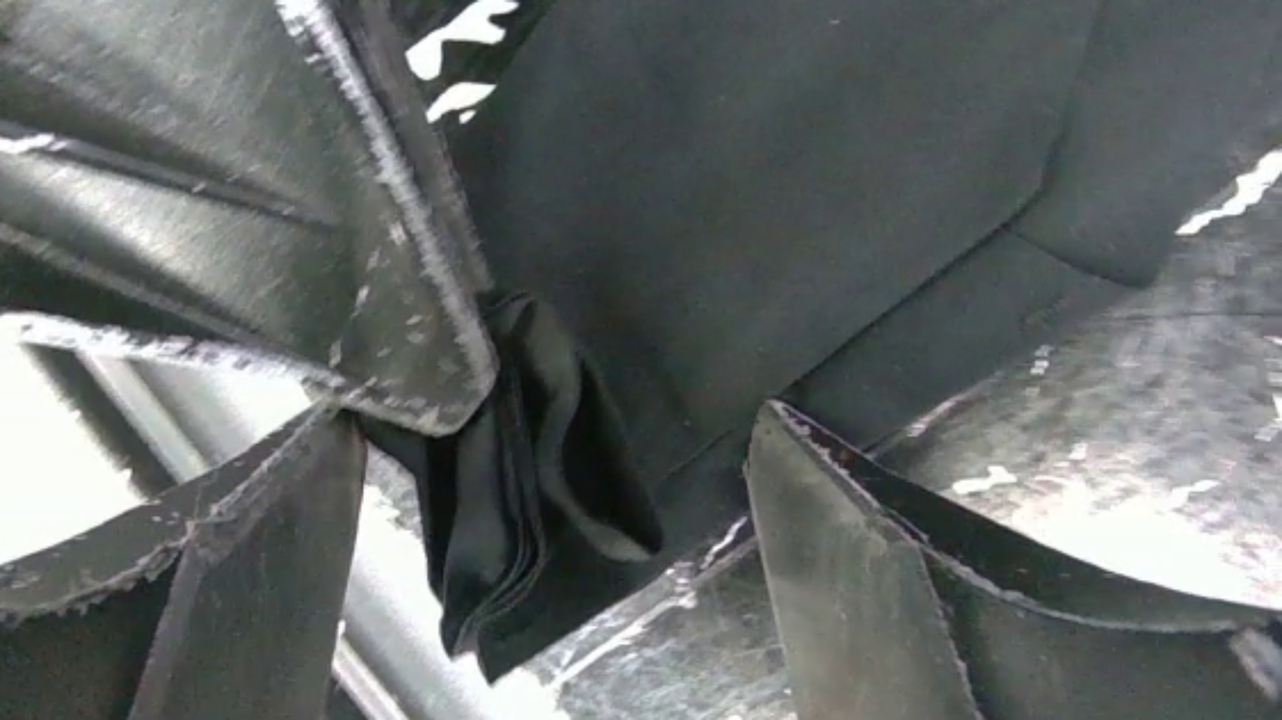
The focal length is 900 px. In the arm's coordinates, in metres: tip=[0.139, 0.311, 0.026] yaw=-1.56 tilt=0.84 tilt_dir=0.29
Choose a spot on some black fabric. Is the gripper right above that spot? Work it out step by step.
Black fabric: pixel (899, 85)
Where the gripper would land: (549, 423)
Offset right in the image ≈ 0.055 m
Offset up in the image ≈ 0.054 m
Image right, in the arm's axes = (cos(yaw), sin(yaw)) = (cos(-1.56), sin(-1.56)) = (0.011, -1.000)
Image up, in the arm's axes = (-sin(yaw), cos(yaw)) = (1.000, 0.011)
Move = offset right × image right + offset up × image up = 0.055 × (0.011, -1.000) + 0.054 × (1.000, 0.011) = (0.055, -0.054) m
New position = tip + move = (0.139, 0.311) + (0.055, -0.054) = (0.194, 0.257) m
Length of the move = √(0.055² + (-0.054)²) = 0.077 m
Lined up (within 0.02 m)? 0.077 ≥ 0.02, so no
